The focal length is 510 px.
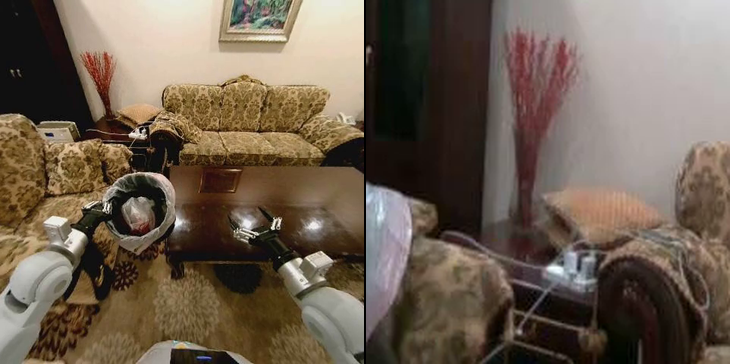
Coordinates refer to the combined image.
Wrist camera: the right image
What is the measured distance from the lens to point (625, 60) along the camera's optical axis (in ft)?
8.654

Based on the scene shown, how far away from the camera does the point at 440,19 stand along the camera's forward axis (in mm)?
2607

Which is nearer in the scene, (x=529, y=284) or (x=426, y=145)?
(x=529, y=284)

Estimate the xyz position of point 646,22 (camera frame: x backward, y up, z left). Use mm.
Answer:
(-2585, 604, -502)

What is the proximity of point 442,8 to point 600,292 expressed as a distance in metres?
1.421

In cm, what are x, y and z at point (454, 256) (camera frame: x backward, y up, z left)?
(-143.8, -15.6, 25.0)

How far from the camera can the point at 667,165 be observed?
100.40 inches

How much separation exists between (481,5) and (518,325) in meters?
1.451

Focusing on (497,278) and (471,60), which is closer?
(497,278)

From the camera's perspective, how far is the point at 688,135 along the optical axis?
2503 mm

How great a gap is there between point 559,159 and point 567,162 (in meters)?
0.050

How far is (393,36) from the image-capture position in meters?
2.731

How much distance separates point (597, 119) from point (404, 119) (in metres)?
0.984

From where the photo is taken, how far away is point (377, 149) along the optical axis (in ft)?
9.193

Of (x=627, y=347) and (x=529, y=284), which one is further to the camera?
(x=529, y=284)

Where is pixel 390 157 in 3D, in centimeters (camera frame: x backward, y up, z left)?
(-277.1, 8.7, 79.8)

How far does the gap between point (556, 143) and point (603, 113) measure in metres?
0.298

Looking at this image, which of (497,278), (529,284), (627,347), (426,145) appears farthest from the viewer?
(426,145)

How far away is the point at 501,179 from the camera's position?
3008 millimetres

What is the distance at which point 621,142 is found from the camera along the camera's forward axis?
2663mm

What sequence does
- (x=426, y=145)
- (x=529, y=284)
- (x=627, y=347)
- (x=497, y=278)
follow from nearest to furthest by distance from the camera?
(x=497, y=278) → (x=627, y=347) → (x=529, y=284) → (x=426, y=145)

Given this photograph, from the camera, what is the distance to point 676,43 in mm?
2521

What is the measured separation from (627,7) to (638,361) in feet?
4.814
